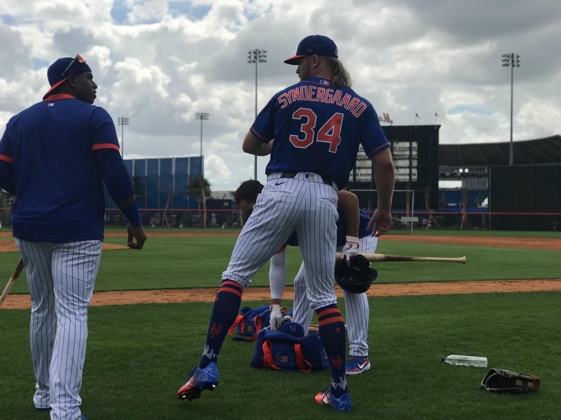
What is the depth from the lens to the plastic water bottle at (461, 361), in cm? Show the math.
Edges: (441, 358), (487, 362)
Real size across the view: about 33.5 cm
Apparent size = sqrt((487 - 441)^2 + (362 - 358)^2) = 46 px
Focal length: about 510 px
Distance = focal length * real size / apparent size = 510 * 33.5 / 46 = 371.4 cm
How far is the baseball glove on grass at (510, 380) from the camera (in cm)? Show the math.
Edges: (482, 379), (540, 385)
Real size across the view: about 35.0 cm
Apparent size = sqrt((540 - 482)^2 + (385 - 379)^2) = 58 px
Distance = focal length * real size / apparent size = 510 * 35.0 / 58 = 307.8 cm
